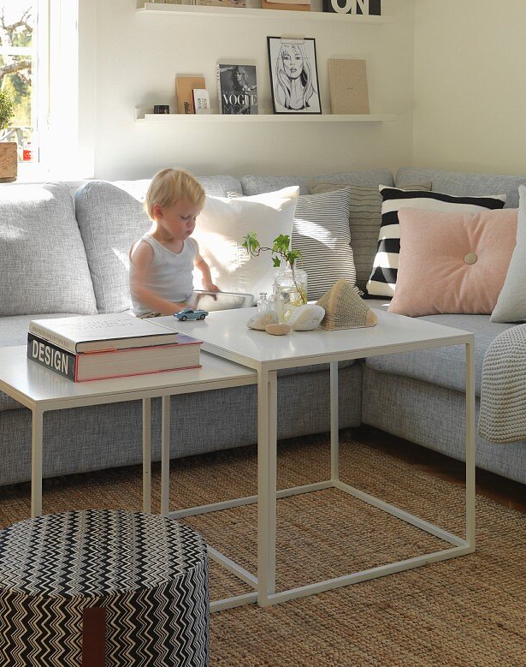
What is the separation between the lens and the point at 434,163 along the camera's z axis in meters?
4.48

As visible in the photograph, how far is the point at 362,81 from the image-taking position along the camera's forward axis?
14.3 feet

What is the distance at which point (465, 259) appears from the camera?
3352 mm

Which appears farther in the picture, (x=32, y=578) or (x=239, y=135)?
(x=239, y=135)

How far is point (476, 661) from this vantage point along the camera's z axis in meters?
2.03

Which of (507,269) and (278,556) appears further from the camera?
(507,269)

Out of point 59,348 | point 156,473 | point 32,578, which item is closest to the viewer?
point 32,578

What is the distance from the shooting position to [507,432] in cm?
270

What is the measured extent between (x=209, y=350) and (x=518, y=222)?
51.3 inches

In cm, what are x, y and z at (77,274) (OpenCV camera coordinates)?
(-60, -19, 340)

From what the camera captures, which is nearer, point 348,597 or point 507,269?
point 348,597

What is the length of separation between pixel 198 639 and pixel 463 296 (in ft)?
5.98

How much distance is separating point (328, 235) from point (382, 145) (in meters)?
0.98

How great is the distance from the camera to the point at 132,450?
9.90 feet

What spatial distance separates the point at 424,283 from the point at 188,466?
954 mm

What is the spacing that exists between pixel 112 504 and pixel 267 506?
777 millimetres

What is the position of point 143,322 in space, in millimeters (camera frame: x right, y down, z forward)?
(-268, -25, 2333)

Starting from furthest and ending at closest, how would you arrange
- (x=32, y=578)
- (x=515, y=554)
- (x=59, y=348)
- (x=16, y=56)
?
(x=16, y=56) → (x=515, y=554) → (x=59, y=348) → (x=32, y=578)

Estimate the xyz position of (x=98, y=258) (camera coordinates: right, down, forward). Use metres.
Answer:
(-0.55, -0.25, 3.48)

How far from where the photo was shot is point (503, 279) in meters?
3.25

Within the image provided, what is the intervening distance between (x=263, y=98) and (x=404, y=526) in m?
2.07

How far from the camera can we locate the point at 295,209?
3.65 meters

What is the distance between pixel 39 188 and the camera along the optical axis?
11.4 ft
